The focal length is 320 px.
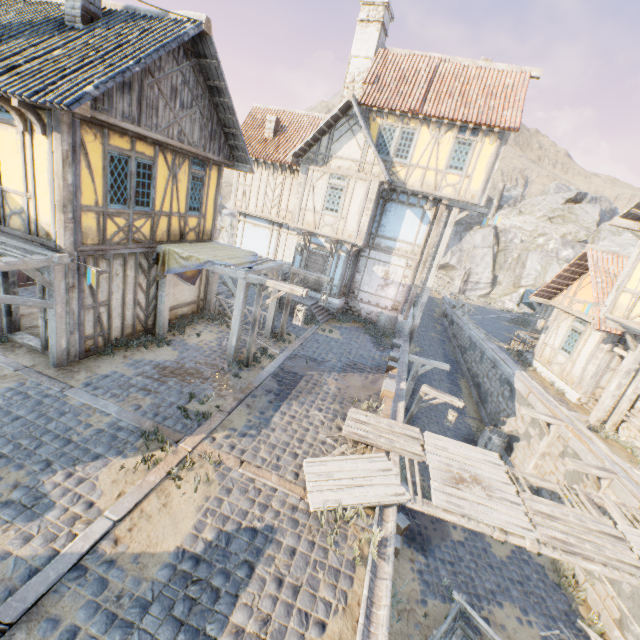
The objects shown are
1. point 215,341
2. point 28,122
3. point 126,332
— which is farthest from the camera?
point 215,341

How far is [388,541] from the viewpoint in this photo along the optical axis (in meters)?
5.70

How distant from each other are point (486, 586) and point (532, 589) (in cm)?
145

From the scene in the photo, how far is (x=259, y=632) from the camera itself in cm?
414

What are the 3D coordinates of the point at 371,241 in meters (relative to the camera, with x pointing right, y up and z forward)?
(2.67, 4.06, 16.56)

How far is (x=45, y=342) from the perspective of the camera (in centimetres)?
834

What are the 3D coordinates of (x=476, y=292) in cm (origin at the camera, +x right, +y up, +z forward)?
(2274, 400, 4650)

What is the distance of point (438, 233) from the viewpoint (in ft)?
157

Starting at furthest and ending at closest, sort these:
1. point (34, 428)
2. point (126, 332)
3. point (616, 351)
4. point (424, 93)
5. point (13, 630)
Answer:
point (424, 93), point (616, 351), point (126, 332), point (34, 428), point (13, 630)

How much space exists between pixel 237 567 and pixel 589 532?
23.5 ft

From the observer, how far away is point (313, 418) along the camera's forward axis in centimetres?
859

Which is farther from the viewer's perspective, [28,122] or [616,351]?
[616,351]

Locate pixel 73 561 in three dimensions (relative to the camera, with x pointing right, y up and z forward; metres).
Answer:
(-3.35, -3.28, 4.35)

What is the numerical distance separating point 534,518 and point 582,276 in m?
12.9

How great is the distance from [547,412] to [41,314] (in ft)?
55.4

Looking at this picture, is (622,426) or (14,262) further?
(622,426)

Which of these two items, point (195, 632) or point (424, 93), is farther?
point (424, 93)

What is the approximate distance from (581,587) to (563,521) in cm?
492

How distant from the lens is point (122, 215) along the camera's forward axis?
8.48 m

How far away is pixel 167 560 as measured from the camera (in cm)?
467

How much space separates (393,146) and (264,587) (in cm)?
1605

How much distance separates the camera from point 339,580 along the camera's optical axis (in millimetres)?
4953

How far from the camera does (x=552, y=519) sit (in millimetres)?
6777
